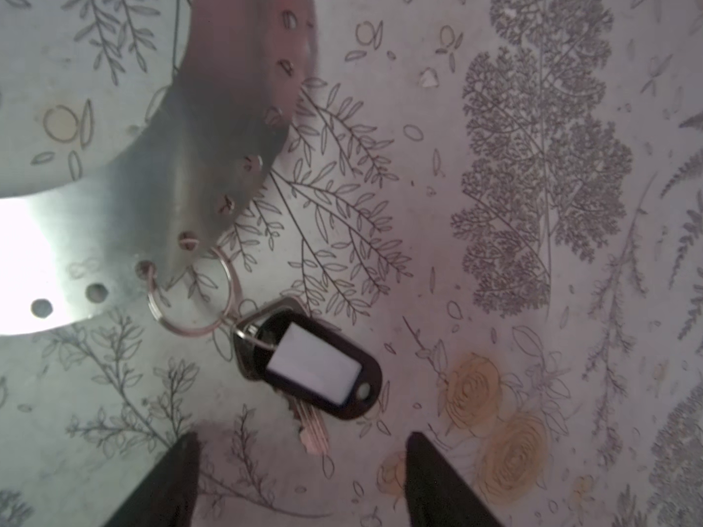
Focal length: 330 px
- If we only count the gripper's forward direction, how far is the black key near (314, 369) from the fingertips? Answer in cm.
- 1.7 cm or so.
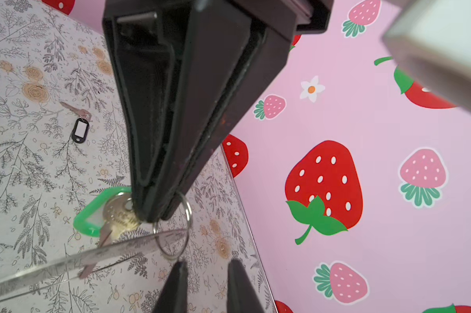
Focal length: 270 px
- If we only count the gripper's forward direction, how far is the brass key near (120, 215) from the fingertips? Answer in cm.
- 2.6 cm or so.
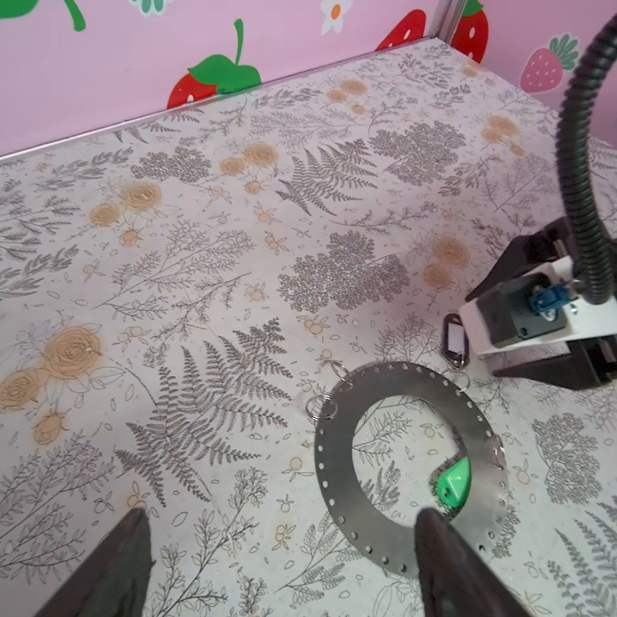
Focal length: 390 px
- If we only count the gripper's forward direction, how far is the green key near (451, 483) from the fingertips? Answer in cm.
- 13.3 cm or so.
